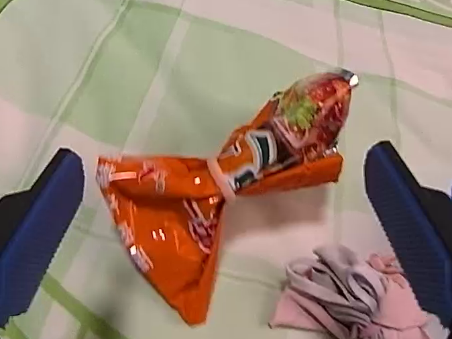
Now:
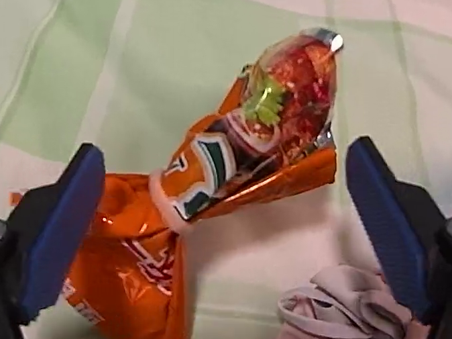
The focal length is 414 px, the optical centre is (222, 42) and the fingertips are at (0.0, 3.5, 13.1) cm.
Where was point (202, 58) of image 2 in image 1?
[236, 83]
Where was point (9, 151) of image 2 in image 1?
[70, 132]
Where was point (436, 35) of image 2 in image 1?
[425, 94]
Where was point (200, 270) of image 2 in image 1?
[225, 241]
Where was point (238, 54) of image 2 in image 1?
[268, 85]
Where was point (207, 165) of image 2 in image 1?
[256, 151]
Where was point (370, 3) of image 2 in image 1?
[374, 60]
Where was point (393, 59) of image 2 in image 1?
[387, 107]
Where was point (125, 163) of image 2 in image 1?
[175, 153]
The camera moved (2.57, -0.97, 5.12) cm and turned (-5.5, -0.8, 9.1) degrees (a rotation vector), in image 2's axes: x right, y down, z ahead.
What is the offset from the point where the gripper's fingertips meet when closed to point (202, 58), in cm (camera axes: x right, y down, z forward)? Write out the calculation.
In image 1: (236, 83)
Lens distortion: small
With the camera's turn undone = (236, 83) rotated by (5.5, 0.8, -9.1) degrees = (245, 40)
Shift in x = 245 - 202 = 43 px
Pixels from centre = 245 - 222 = 23 px
Depth = (focal length × move right - pixels from centre × move ahead) / shift = (414 × 2.57 - 23 × 5.12) / 43 = (1063.98 - 117.76) / 43 = 946.22 / 43 = 22.0 cm
Right of the camera = (x - centre x) × depth / focal length = (202 - 222) × 22.0 / 414 = -1.1 cm
Down from the camera = (y - centre y) × depth / focal length = (58 - 42) × 22.0 / 414 = 0.9 cm
Offset = (right, down, depth) - fingertips = (-1.1, 0.9, 22.0) - (0.0, 3.5, 13.1) = (-1.1, -2.6, 8.9) cm
Would closing now pinch that exact spot? no
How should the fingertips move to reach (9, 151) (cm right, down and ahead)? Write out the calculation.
In image 1: (70, 132)
Lens distortion: too large to triangulate
Depth ≈ 17.2 cm
Right of the camera ≈ -10.1 cm
Down from the camera ≈ 5.1 cm
Offset = (right, down, depth) - fingertips = (-10.1, 5.1, 17.2) - (0.0, 3.5, 13.1) = (-10.1, 1.6, 4.1) cm
Would closing now pinch that exact spot? no
